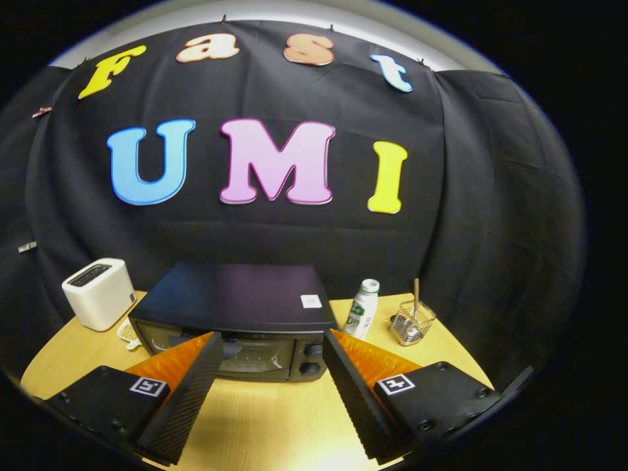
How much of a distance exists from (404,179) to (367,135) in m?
0.259

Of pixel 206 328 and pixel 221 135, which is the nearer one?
pixel 206 328

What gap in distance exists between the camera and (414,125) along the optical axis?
795mm

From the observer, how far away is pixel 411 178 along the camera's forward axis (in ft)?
2.789

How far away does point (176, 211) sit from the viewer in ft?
1.963

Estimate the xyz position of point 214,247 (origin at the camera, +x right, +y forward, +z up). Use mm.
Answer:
(-330, 675, -44)

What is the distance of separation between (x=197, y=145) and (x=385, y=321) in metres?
0.840

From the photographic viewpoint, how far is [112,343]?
290mm

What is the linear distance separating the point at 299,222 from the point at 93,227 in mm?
787

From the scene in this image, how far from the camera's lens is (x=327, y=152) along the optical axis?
708 mm

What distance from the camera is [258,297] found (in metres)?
0.350

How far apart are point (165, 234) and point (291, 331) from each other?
0.592 metres

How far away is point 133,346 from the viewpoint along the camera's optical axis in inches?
11.76

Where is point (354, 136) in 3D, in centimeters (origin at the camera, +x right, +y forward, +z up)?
(16.5, 72.3, 41.7)

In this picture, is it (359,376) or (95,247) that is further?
(95,247)

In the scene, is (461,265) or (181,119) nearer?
(181,119)

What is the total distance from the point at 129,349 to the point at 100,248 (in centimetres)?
51.2

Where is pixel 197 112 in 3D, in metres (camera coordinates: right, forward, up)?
(-0.349, 0.525, 0.472)

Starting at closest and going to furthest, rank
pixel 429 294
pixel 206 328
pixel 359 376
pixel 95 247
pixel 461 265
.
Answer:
pixel 359 376, pixel 206 328, pixel 95 247, pixel 461 265, pixel 429 294

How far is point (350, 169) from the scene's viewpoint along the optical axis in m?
0.751

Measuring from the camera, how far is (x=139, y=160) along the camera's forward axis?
50.0 cm

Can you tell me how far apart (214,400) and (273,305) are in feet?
0.828

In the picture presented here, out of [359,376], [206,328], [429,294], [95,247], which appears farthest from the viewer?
[429,294]
